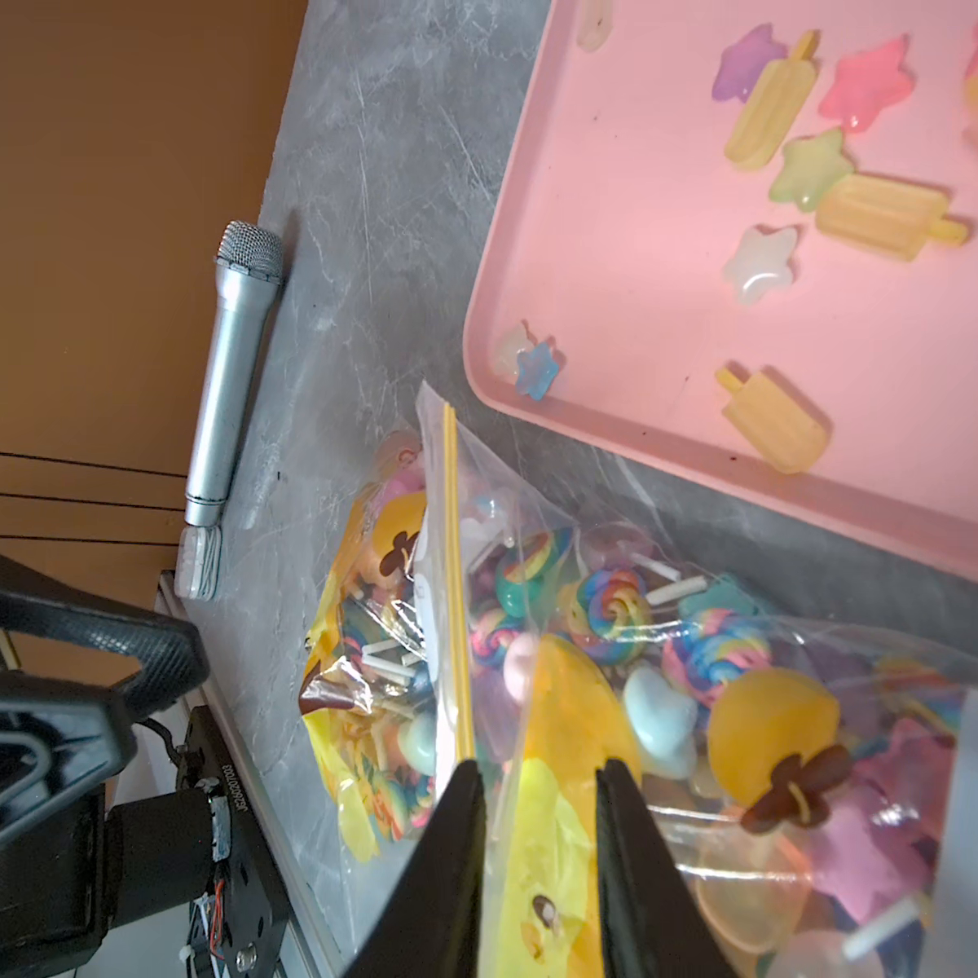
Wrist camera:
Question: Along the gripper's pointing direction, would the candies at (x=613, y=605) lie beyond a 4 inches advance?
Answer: nope

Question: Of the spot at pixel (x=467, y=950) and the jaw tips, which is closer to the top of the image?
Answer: the jaw tips

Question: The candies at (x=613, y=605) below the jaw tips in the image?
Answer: nope

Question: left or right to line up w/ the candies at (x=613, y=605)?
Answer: right

